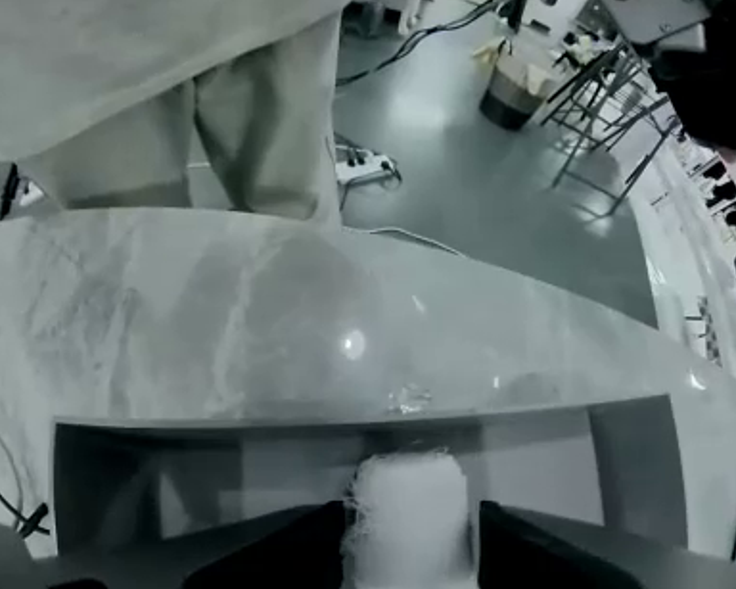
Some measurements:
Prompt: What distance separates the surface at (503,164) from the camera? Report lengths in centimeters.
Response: Approx. 142.6 cm

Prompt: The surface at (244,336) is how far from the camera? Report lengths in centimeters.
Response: Approx. 13.3 cm

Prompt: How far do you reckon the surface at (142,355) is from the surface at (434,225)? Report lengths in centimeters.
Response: Approx. 114.1 cm

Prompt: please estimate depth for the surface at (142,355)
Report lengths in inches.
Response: Approx. 4.7 in

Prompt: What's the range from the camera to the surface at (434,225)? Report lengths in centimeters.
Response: Approx. 115.8 cm

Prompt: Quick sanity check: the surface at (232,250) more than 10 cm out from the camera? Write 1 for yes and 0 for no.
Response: 1

